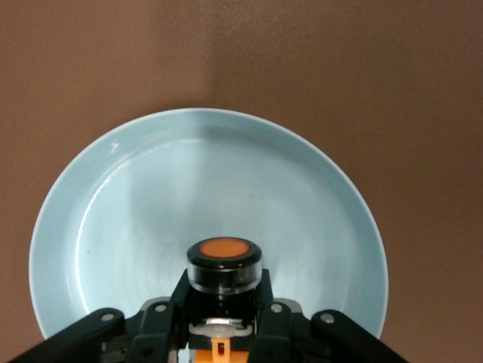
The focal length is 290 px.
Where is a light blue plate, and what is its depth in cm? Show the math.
Location: (178, 178)
Edges: (36, 223), (374, 222)
Apparent span = sqrt((374 - 36)^2 + (223 - 222)^2) = 338 px
True span ≈ 17.1 cm
Distance = focal length * true span / apparent span = 290 * 17.1 / 338 = 14.7 cm
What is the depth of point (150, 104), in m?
0.16
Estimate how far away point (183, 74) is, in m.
0.15
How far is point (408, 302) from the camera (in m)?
0.17
